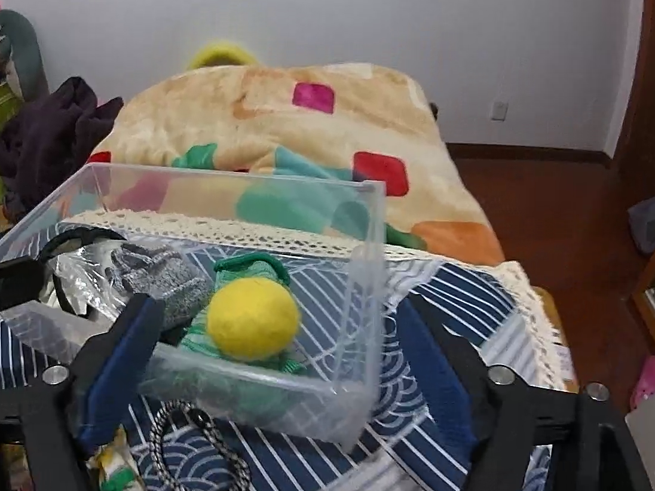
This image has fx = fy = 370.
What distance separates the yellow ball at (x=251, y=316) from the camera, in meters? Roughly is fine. 0.17 meters.
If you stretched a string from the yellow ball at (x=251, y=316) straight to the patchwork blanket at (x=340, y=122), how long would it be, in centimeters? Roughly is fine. Somewhere around 53 centimeters.
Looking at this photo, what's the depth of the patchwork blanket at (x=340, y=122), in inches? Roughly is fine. Estimated at 25 inches.
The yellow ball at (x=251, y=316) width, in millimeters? It's about 45 millimeters across.
